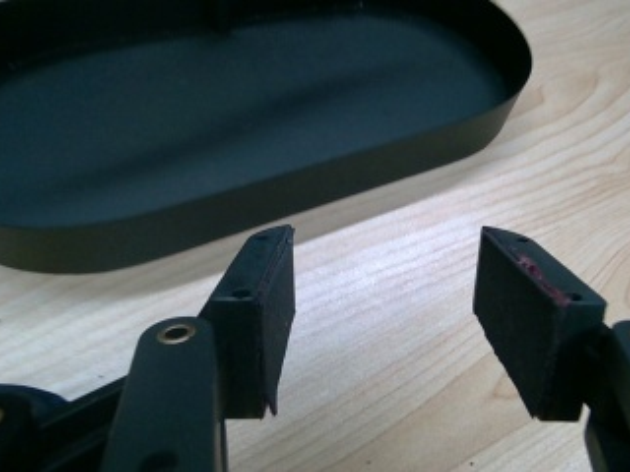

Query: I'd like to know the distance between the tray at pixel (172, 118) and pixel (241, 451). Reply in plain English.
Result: I'd say 15.5 cm.
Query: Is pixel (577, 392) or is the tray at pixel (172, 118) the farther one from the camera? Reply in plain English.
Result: The tray at pixel (172, 118) is more distant.
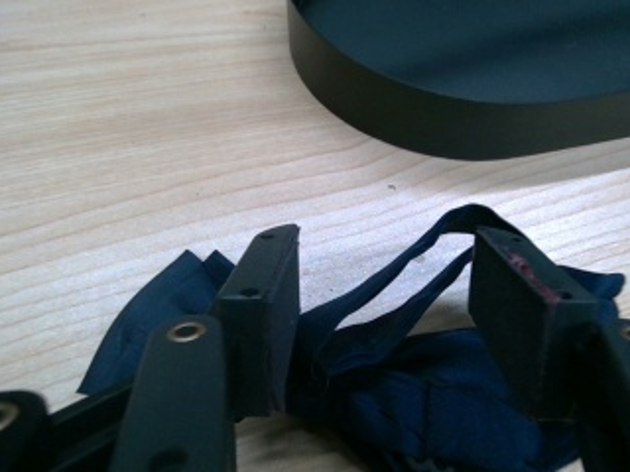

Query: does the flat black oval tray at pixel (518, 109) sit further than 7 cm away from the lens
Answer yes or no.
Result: Yes
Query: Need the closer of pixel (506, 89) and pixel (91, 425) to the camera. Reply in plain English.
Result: Pixel (91, 425).
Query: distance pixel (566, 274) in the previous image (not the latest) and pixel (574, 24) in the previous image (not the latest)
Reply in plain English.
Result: approx 31.6 cm
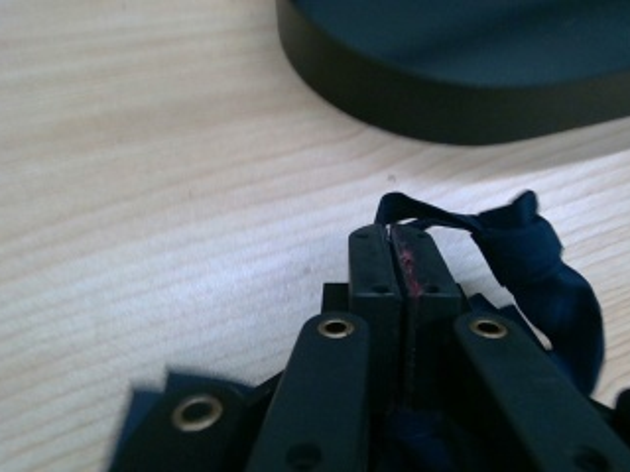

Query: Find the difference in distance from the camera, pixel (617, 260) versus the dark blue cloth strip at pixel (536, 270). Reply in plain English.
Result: Estimated 3.5 cm.
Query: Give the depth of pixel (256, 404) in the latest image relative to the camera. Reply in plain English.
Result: Its depth is about 6.3 cm.
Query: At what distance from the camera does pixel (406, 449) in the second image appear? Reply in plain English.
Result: Pixel (406, 449) in the second image sits about 8.6 cm away.
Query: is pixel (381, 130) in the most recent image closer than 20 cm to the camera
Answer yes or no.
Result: Yes
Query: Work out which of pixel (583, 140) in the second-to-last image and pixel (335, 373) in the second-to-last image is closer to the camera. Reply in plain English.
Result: Closer: pixel (335, 373) in the second-to-last image
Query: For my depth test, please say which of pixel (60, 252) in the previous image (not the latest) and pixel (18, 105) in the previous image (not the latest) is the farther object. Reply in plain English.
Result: The more distant is pixel (18, 105) in the previous image (not the latest).
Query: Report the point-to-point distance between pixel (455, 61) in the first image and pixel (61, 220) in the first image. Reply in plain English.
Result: 23.1 cm
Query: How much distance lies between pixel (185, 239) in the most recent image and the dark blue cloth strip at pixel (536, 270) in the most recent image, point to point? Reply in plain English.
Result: 10.4 cm or so.
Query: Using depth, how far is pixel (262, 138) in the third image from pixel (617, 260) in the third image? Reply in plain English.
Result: I get 13.0 cm.
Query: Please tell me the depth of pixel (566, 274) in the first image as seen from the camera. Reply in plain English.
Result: It's roughly 7.5 cm from the lens.
